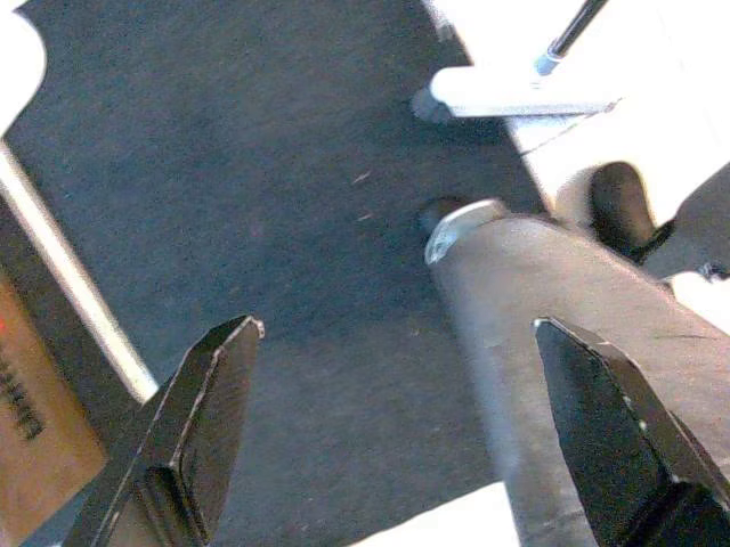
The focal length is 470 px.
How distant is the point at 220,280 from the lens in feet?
2.014

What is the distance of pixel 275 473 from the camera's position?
2.096 ft

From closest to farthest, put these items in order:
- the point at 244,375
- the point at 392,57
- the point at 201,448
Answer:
the point at 201,448 → the point at 244,375 → the point at 392,57

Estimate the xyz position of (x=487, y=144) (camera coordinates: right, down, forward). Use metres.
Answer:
(0.151, -0.158, 0.581)

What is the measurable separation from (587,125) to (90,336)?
72.3 cm

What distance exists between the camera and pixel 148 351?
63.2 cm

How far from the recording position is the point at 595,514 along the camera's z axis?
0.084 meters

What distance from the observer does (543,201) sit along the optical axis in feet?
1.944

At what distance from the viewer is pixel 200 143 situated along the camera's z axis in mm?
594

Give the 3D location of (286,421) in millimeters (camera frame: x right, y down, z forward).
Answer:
(-111, 208, 629)

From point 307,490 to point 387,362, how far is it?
0.217m

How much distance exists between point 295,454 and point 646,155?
0.610 m

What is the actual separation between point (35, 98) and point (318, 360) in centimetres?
50.6

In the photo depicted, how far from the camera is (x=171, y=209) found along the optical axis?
60.7 cm

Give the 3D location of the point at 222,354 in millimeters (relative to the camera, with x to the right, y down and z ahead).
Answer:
(-27, 16, 86)

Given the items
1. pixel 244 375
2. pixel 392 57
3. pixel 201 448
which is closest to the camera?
pixel 201 448

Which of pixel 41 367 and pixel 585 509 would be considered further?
pixel 41 367

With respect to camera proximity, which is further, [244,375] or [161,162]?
[161,162]

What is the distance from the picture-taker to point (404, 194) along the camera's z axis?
0.586 meters

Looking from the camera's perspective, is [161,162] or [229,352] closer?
[229,352]

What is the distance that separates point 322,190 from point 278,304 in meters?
0.161

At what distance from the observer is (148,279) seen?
2.034 ft

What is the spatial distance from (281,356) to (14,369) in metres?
0.339
